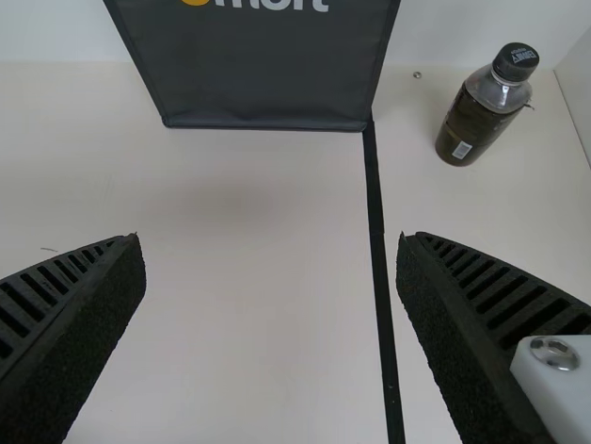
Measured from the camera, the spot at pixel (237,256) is 0.456m away.
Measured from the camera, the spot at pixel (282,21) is 0.384m away.
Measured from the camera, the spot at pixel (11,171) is 0.508m away.
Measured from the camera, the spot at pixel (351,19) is 0.379m away.
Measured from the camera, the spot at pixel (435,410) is 0.384m away.
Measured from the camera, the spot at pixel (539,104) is 0.561m away.
